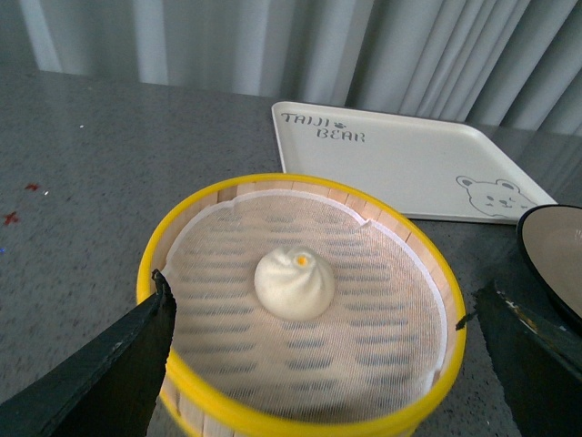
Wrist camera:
[request] How far would the fingers have to move in a straight line to touch the plate seen at column 550, row 228?
[reply] approximately 40.5 cm
